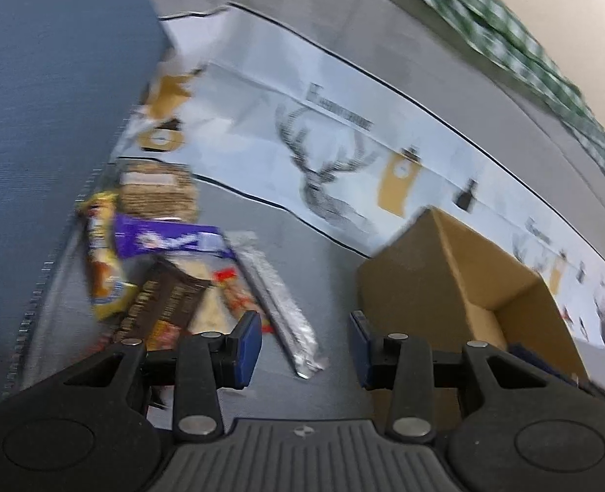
Please tell me whether the spot at pixel (341, 252) or the spot at pixel (328, 110) is farther from the camera.
Answer: The spot at pixel (328, 110).
Check whether the distance from the camera to the spot at pixel (282, 389) is below 52 centimetres. (Y/N)
Answer: Y.
distance the spot at pixel (328, 110) and the spot at pixel (282, 389)
Answer: 42.2 centimetres.
Estimate how far from the lens the spot at pixel (554, 357) is.
Answer: 42.4 centimetres.
distance from camera to the spot at pixel (119, 304)?
Answer: 24.8 centimetres.
Depth reading at the spot at pixel (85, 282)?
Answer: 25.5 centimetres.
What depth would a depth sensor at the camera report for the spot at pixel (157, 244)?
Answer: 28.5 centimetres.
